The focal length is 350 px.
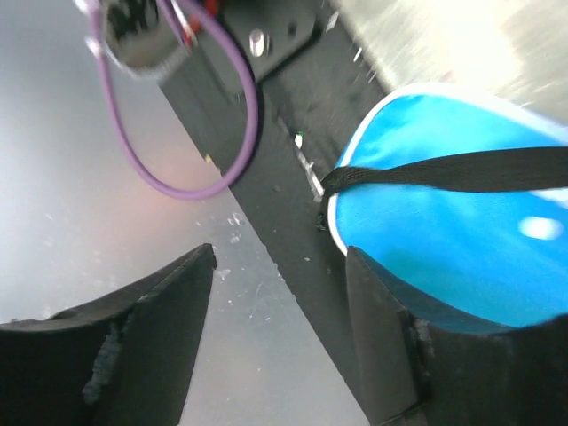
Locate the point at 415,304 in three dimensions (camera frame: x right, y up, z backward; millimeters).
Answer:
(30, -23, -84)

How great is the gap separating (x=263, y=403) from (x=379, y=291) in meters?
0.218

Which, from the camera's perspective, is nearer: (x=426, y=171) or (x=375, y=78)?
(x=426, y=171)

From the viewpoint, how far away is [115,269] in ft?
0.967

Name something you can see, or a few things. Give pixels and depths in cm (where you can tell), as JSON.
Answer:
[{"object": "black rail", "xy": [280, 200], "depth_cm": 22.8}, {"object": "black strap", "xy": [461, 170], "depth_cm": 16.1}, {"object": "purple cable", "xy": [252, 107]}]

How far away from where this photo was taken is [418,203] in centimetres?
17.2

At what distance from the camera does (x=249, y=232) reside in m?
0.241

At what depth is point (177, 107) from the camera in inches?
9.60

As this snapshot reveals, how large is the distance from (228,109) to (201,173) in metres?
0.049

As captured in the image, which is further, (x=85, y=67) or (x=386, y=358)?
(x=85, y=67)

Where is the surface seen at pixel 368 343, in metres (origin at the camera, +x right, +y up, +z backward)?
(0.022, -0.038, -0.100)

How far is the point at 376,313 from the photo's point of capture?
3.60 inches

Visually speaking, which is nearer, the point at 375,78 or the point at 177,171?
the point at 375,78

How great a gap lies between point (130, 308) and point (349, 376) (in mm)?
193

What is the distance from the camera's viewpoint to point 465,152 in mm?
159

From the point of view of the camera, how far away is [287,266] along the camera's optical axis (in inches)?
9.23

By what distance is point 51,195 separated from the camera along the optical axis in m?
0.309

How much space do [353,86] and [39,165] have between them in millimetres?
284
